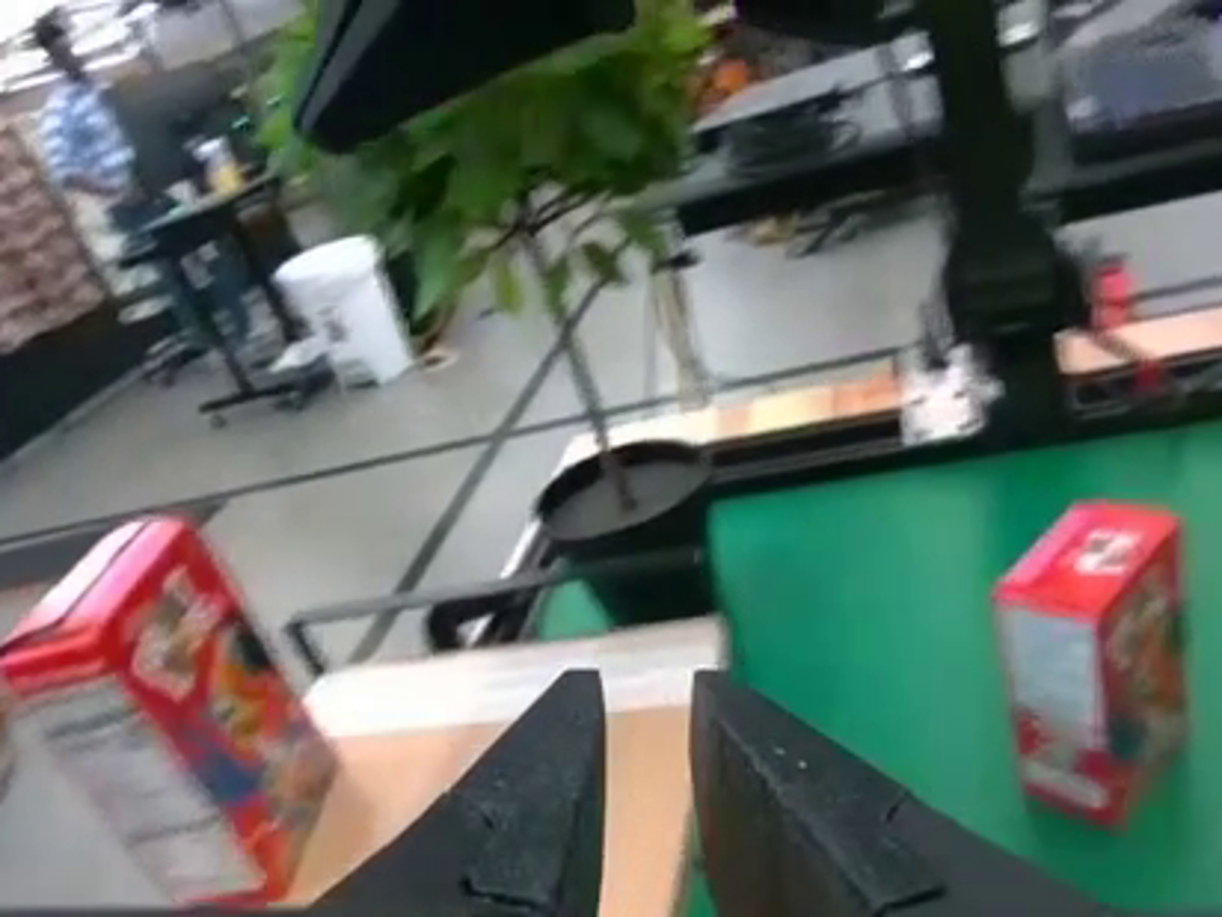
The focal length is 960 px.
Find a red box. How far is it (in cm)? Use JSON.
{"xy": [1090, 597], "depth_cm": 36.2}
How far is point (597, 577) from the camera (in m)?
0.61
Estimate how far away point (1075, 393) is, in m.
0.68
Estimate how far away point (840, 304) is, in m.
3.34
